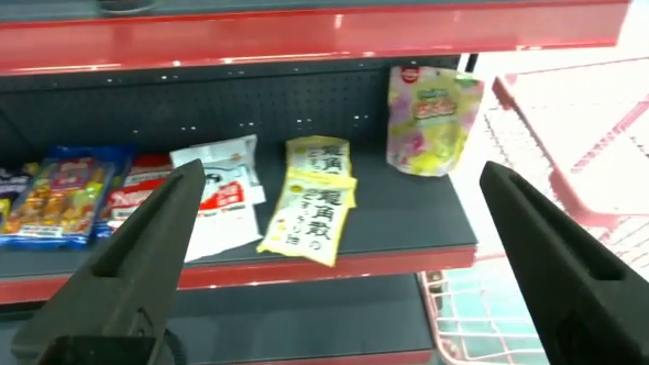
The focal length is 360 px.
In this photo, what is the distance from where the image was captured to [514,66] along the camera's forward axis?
24.54 inches

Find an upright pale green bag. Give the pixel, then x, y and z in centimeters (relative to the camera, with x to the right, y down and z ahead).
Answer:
[430, 117], at (19.6, -12.1, 67.8)

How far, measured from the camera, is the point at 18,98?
2.178 feet

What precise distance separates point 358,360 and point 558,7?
83.1 cm

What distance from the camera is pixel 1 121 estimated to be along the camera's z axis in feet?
2.288

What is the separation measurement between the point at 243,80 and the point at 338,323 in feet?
2.088

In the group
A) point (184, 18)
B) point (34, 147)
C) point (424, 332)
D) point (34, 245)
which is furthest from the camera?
point (424, 332)

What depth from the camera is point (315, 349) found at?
0.893 meters

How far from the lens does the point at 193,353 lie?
881mm

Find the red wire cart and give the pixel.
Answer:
(584, 124)

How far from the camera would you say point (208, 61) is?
30.9 cm

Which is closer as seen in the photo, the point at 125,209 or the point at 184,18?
the point at 184,18

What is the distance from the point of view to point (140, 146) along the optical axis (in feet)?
2.516

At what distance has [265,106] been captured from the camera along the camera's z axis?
2.379 feet

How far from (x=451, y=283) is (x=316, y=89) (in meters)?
0.727

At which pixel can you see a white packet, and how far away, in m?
[221, 196], 0.646 m

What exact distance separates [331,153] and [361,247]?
21.5 cm

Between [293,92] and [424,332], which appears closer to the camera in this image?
[293,92]

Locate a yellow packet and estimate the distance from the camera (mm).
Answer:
(312, 201), 662 mm

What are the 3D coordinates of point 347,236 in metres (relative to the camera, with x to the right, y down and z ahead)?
(0.039, 0.097, 0.642)

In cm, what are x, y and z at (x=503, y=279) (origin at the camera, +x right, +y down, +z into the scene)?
(53.7, 29.4, 110.4)
